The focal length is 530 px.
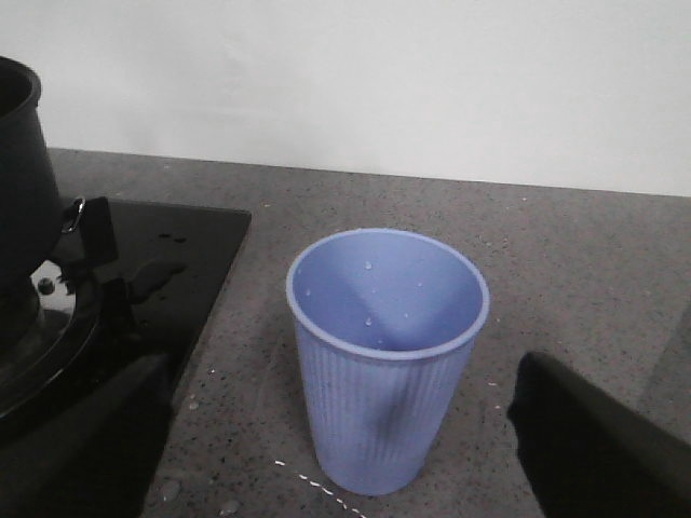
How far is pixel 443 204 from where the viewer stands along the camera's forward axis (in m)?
0.50

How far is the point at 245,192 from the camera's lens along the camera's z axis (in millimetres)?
487

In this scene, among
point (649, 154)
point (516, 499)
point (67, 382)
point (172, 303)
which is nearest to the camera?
point (516, 499)

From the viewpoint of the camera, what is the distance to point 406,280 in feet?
0.83

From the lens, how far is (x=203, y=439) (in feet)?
0.92

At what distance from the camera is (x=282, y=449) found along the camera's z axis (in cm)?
27.9

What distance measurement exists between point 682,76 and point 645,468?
0.52m

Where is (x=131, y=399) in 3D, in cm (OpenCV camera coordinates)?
(-3.5, 2.6, 8.9)

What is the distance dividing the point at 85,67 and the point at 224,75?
0.12 m

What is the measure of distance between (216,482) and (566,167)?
1.435ft

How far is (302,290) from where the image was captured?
0.24 meters

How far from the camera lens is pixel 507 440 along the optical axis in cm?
29.4

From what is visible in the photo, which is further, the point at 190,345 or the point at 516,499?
the point at 190,345

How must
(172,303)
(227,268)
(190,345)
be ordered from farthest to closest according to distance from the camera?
(227,268), (172,303), (190,345)

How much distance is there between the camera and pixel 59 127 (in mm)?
515

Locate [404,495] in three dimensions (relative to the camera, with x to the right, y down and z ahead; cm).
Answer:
(3.0, 12.2, 26.2)

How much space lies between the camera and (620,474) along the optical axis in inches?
2.98

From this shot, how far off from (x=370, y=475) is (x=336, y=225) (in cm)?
24.7

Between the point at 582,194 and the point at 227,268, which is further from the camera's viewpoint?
the point at 582,194

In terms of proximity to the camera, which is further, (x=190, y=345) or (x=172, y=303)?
(x=172, y=303)

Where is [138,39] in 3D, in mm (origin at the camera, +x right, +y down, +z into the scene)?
(-177, -180, 466)

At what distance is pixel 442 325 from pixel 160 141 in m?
0.39

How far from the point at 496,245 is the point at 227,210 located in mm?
230
